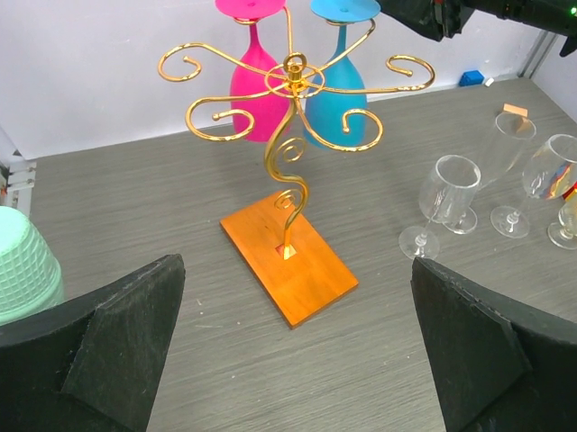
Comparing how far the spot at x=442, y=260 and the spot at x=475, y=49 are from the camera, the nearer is the spot at x=442, y=260.
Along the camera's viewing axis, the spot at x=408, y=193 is 0.701 m out.
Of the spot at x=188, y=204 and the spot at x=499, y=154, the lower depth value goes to the spot at x=499, y=154.
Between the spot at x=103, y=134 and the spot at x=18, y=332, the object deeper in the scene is the spot at x=103, y=134.
